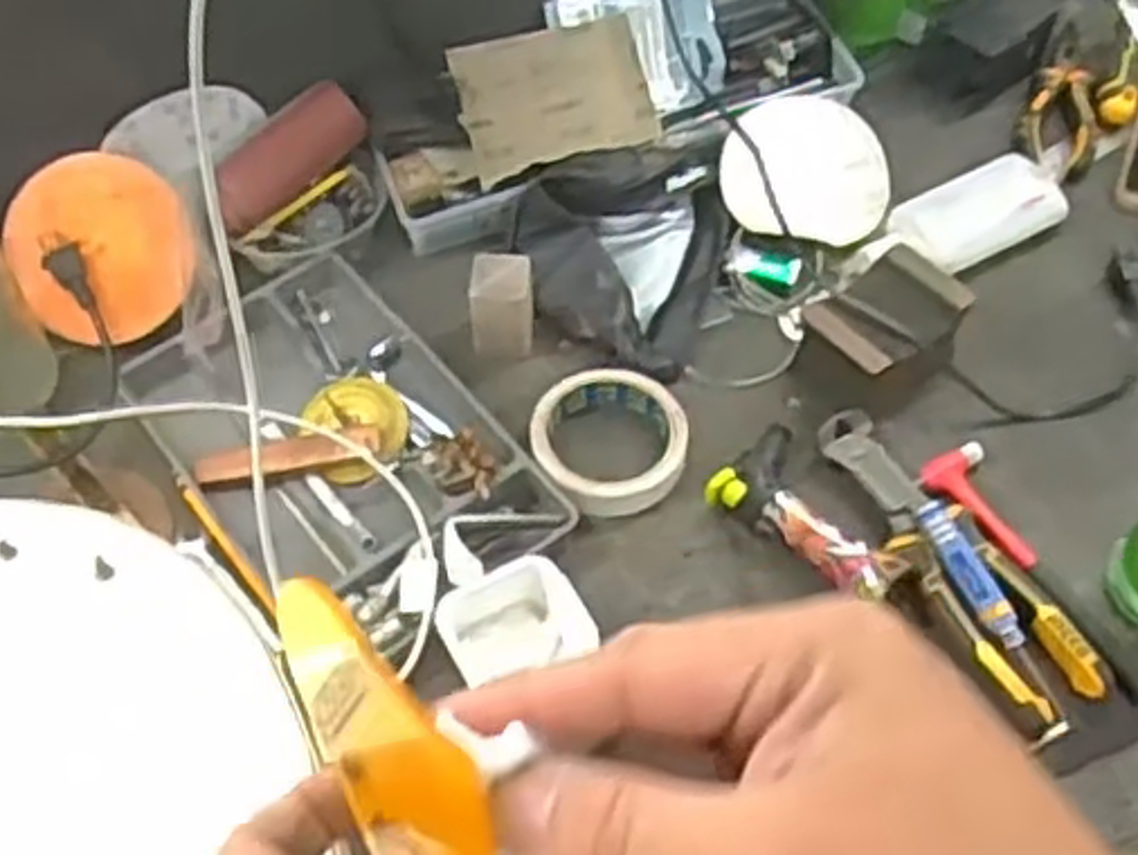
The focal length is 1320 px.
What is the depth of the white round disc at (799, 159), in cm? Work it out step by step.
Edges: (718, 174), (890, 174)
True size ≈ 11.9 cm
Apparent size = 890 − 718 = 172 px
Distance from the camera = focal length × true size ÷ apparent size = 1320 × 11.9 ÷ 172 = 91.3 cm
